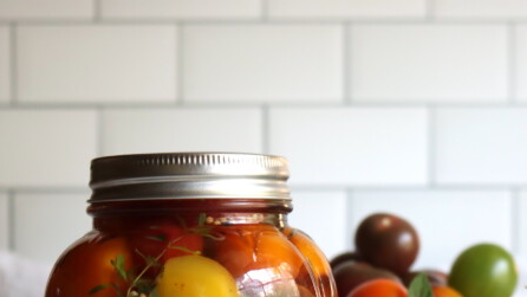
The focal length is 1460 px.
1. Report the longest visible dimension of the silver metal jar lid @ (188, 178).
7.2 cm.
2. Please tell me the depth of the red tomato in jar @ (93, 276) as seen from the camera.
52.6 cm.
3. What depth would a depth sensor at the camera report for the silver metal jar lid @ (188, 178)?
53.2 cm.
